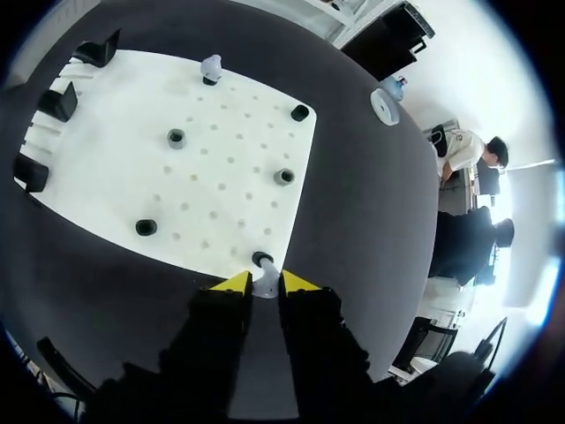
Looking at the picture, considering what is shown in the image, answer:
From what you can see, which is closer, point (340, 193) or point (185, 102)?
point (185, 102)

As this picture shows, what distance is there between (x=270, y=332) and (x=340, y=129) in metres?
0.21

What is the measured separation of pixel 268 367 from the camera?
0.13 meters

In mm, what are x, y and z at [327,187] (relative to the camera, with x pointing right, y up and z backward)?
(51, 17, -166)

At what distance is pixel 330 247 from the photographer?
164 millimetres

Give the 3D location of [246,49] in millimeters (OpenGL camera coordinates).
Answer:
(-26, 164, -144)

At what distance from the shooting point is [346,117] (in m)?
0.19

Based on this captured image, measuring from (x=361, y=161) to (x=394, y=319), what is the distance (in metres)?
0.26

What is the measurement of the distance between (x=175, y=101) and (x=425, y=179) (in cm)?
40.8

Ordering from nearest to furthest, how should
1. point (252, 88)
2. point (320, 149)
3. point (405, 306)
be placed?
point (252, 88) → point (320, 149) → point (405, 306)

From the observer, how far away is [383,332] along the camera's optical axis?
0.679 feet

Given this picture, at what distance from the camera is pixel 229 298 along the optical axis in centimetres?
8.0

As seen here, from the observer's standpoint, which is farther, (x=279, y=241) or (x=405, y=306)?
(x=405, y=306)

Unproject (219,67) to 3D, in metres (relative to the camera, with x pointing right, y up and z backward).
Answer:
(-0.035, 0.092, -0.095)

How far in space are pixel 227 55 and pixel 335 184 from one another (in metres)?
0.17

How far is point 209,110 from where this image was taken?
0.398ft

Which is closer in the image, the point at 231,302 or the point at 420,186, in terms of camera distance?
the point at 231,302

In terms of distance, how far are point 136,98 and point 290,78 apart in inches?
5.85

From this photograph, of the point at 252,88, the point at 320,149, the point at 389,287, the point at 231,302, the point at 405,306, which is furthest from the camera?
the point at 405,306

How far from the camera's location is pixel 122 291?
3.69 inches

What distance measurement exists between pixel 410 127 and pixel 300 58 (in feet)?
0.85

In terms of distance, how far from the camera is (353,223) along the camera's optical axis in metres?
0.18

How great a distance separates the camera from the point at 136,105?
98mm
